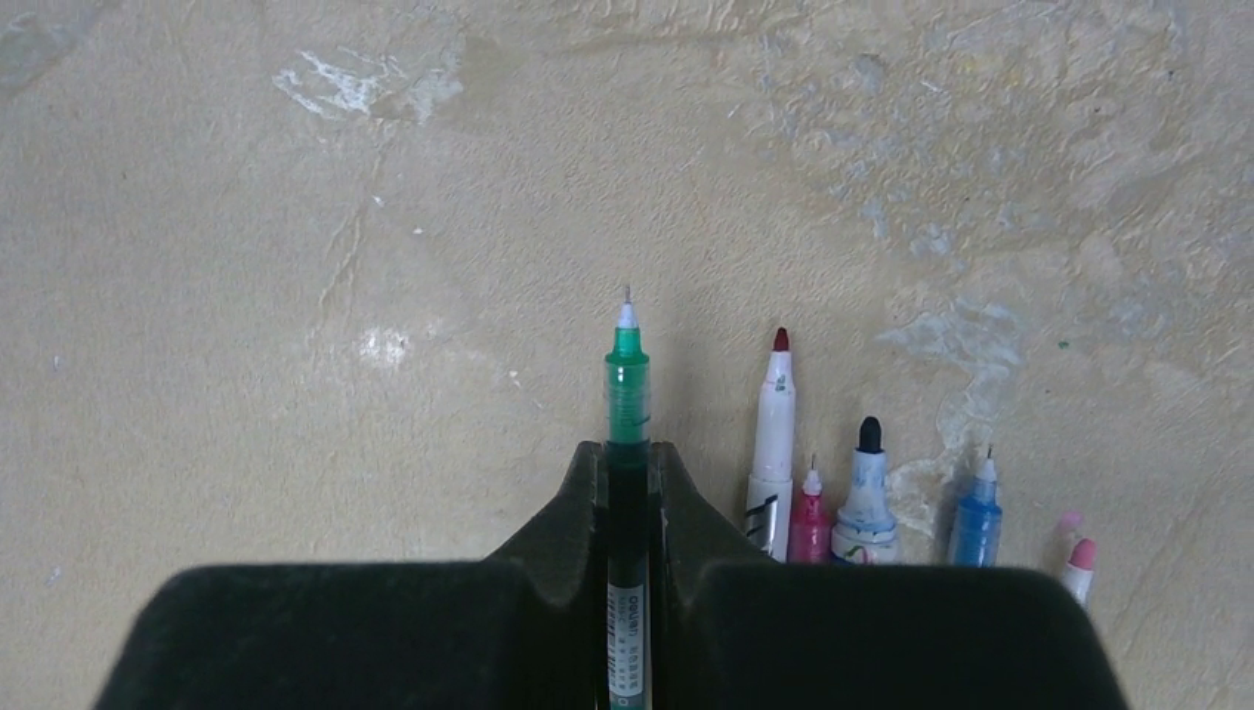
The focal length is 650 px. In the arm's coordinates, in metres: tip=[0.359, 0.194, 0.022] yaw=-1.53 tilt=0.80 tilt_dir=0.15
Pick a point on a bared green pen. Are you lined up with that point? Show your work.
Bared green pen: at (627, 370)
Going straight down, the gripper lands at: (634, 471)
Gap right in the image: about 0.002 m
Gap up in the image: about 0.026 m
Image right, in the arm's axes = (cos(yaw), sin(yaw)) = (cos(-1.53), sin(-1.53)) = (0.041, -0.999)
Image up, in the arm's axes = (-sin(yaw), cos(yaw)) = (0.999, 0.041)
Move = gap right * image right + gap up * image up = 0.002 * (0.041, -0.999) + 0.026 * (0.999, 0.041) = (0.026, -0.001) m
New position = tip + move = (0.359, 0.194) + (0.026, -0.001) = (0.385, 0.193) m
Length of the move = sqrt(0.026^2 + (-0.001)^2) = 0.026 m
Lined up (within 0.02 m)? 0.026 >= 0.02, so no
